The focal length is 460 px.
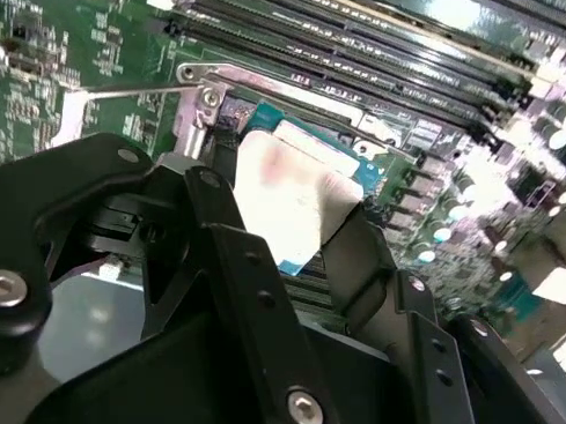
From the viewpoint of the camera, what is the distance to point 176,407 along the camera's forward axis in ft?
0.198

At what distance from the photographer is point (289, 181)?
0.144m

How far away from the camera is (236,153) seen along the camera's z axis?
130 millimetres

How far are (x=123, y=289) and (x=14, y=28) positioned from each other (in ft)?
0.445

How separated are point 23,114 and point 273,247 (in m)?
0.132

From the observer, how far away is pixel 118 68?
0.189 meters

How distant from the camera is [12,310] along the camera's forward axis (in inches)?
2.23

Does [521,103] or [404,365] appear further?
[521,103]

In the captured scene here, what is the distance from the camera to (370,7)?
0.178 meters

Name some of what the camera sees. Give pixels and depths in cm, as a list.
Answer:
- cpu (291, 188): 14.6 cm

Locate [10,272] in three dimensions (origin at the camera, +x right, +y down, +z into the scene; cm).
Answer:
(-3.8, 0.8, 6.1)

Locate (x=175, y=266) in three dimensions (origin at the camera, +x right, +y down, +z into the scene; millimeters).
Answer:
(-25, 13, 107)

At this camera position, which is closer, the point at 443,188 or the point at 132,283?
the point at 443,188

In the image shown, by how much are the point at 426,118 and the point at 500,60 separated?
0.115 ft

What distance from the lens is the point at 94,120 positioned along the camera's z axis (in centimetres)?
20.1

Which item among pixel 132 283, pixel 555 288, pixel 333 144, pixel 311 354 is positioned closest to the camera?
pixel 311 354

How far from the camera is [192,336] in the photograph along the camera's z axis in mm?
72

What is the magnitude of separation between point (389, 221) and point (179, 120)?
11.0cm
